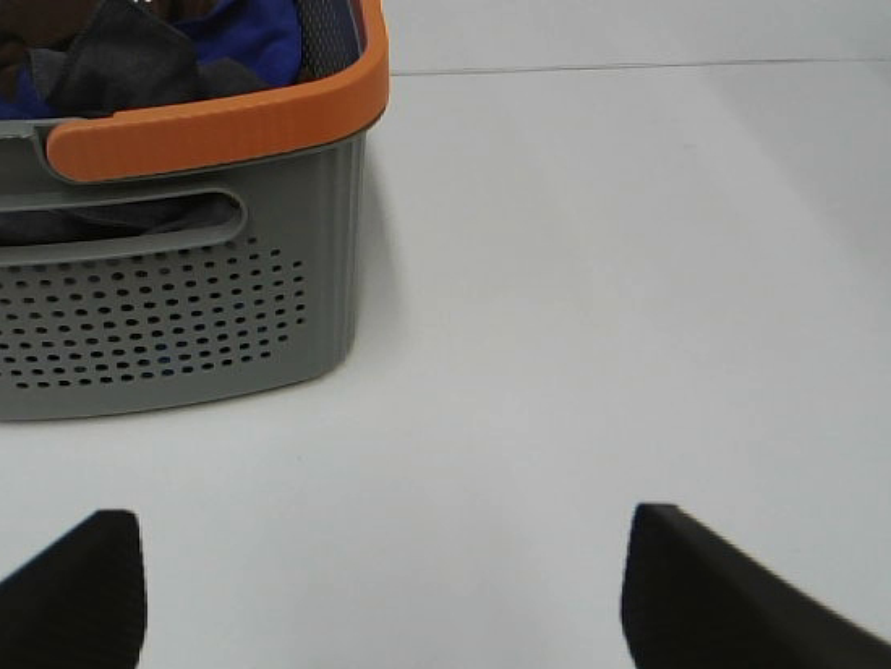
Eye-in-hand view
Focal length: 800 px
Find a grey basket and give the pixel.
(144, 324)
